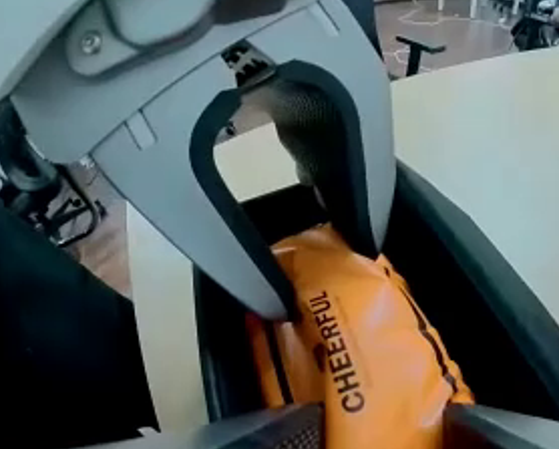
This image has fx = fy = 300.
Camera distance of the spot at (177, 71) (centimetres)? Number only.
8.8
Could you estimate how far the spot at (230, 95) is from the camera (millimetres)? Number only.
96
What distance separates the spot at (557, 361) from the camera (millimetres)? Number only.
72
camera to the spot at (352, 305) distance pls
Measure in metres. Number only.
0.123
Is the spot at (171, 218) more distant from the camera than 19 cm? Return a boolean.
false
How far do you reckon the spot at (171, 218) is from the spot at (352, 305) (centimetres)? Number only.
7.7
